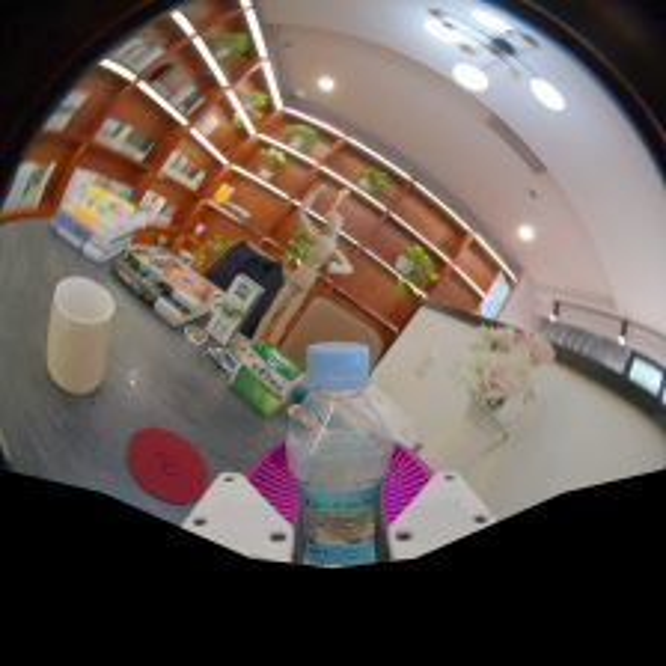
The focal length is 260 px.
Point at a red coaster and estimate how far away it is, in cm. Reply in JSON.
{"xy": [162, 462], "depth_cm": 18.0}
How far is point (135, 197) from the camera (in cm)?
127.3
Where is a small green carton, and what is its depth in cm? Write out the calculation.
Position in the image: (266, 376)
Endpoints: (245, 359), (287, 397)
Size in the image = √((287 − 245)² + (397 − 359)²) = 57 px
True size ≈ 8.4 cm
Depth = focal length × true size ÷ size in the image = 260 × 8.4 ÷ 57 = 38.3 cm
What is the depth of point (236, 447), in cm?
27.8
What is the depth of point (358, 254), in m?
2.39
